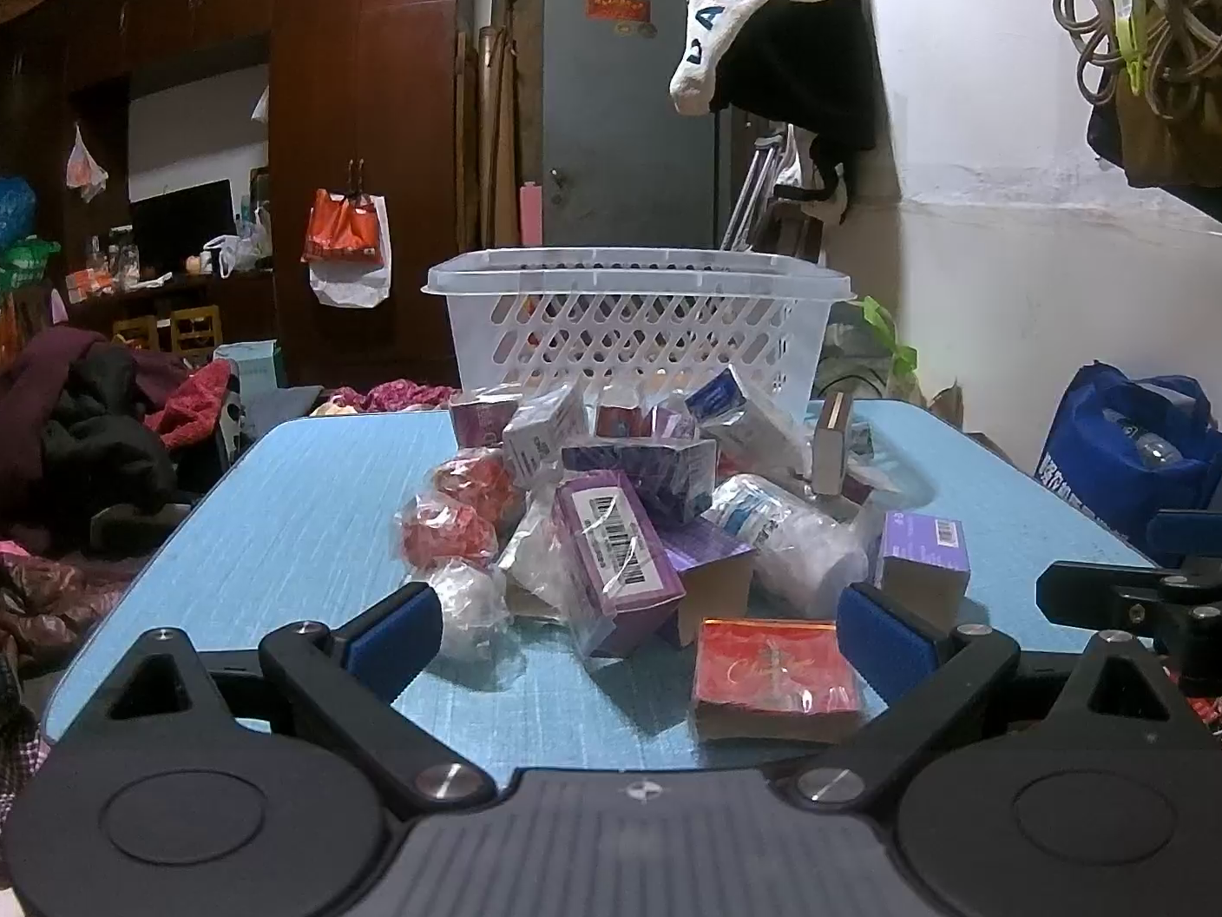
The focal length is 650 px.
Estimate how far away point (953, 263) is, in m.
1.10
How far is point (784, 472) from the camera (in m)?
0.33
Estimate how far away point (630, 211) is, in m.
2.71
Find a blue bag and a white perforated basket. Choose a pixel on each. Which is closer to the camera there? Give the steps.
Blue bag: at (1093, 467), depth ≈ 61.6 cm
White perforated basket: at (534, 318), depth ≈ 40.2 cm
Depths: 40.2 < 61.6
Answer: white perforated basket
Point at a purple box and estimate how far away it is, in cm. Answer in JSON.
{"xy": [924, 564], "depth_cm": 25.5}
